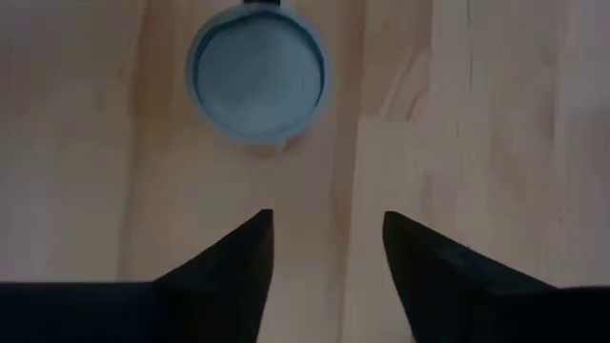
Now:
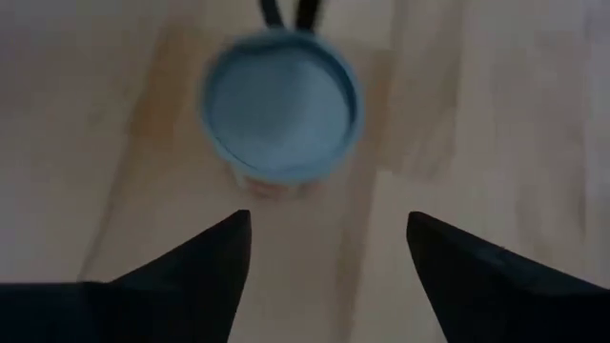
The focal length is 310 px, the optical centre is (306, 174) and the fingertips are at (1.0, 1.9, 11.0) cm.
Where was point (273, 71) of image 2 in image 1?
[246, 43]
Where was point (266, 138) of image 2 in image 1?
[249, 106]
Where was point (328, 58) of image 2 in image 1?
[292, 24]
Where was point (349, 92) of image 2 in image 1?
[316, 54]
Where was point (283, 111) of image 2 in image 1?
[260, 79]
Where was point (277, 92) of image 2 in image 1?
[253, 62]
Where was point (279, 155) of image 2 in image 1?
[262, 120]
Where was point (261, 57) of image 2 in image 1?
[234, 31]
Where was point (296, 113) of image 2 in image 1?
[272, 79]
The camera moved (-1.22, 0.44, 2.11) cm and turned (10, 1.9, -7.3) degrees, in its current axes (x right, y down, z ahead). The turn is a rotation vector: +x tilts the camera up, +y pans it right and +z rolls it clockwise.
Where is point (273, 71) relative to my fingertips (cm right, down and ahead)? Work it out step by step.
Same point in image 1: (246, 43)
Lens distortion: small
Corrected for the turn = (246, 43) rotated by (-10, -1.9, 7.3) degrees = (252, 96)
Shift in y = 96 - 71 = 25 px
Pixels from centre = 96 - 174 = -78 px
Depth = (focal length × move down - pixels from centre × move ahead) / shift = (310 × 0.44 - (-78) × 2.11) / 25 = (136.4 - (-164.58)) / 25 = 300.98 / 25 = 12.0 cm
Right of the camera = (x - centre x) × depth / focal length = (273 - 306) × 12.0 / 310 = -1.3 cm
Down from the camera = (y - centre y) × depth / focal length = (71 - 174) × 12.0 / 310 = -4.0 cm
Offset = (right, down, depth) - fingertips = (-1.3, -4.0, 12.0) - (1.0, 1.9, 11.0) = (-2.3, -5.9, 1.0) cm
Would closing now pinch that exact spot? no
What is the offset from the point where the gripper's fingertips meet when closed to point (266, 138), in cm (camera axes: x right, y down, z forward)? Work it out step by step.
Same point in image 1: (249, 106)
Lens distortion: small
Corrected for the turn = (249, 106) rotated by (-10, -1.9, 7.3) degrees = (245, 154)
Shift in x = 245 - 266 = -21 px
Pixels from centre = 245 - 306 = -61 px
Depth = (focal length × move right - pixels from centre × move ahead) / shift = (310 × (-1.22) - (-61) × 2.11) / (-21) = (-378.2 - (-128.71)) / (-21) = -249.49 / (-21) = 11.9 cm
Right of the camera = (x - centre x) × depth / focal length = (266 - 306) × 11.9 / 310 = -1.5 cm
Down from the camera = (y - centre y) × depth / focal length = (138 - 174) × 11.9 / 310 = -1.4 cm
Offset = (right, down, depth) - fingertips = (-1.5, -1.4, 11.9) - (1.0, 1.9, 11.0) = (-2.5, -3.3, 0.9) cm
Would closing now pinch that exact spot? no
